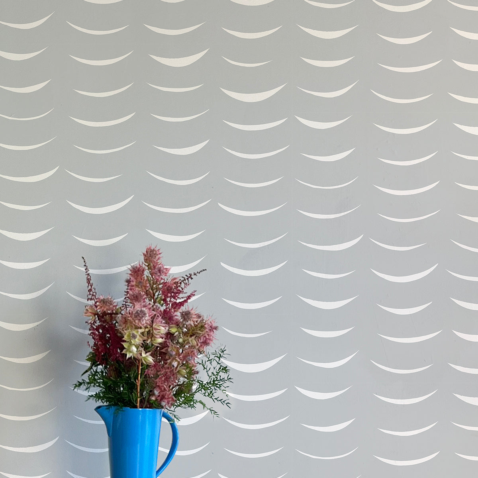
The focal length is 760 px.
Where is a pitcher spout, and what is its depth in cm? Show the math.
Pixel: (106, 416)
Edges: (102, 404), (110, 436)
Span in the image = √((110 − 102)² + (436 − 404)²) = 33 px
Actual span ≈ 6.3 cm
Depth = focal length × actual span ÷ span in the image = 760 × 6.3 ÷ 33 = 145.1 cm
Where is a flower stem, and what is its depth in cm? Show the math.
Pixel: (138, 383)
Edges: (137, 408), (139, 358)
Span in the image = √((139 − 137)² + (408 − 358)²) = 50 px
Actual span ≈ 9.3 cm
Depth = focal length × actual span ÷ span in the image = 760 × 9.3 ÷ 50 = 141.4 cm
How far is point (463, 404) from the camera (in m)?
1.680
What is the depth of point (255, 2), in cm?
173.5
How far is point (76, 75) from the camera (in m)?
1.724
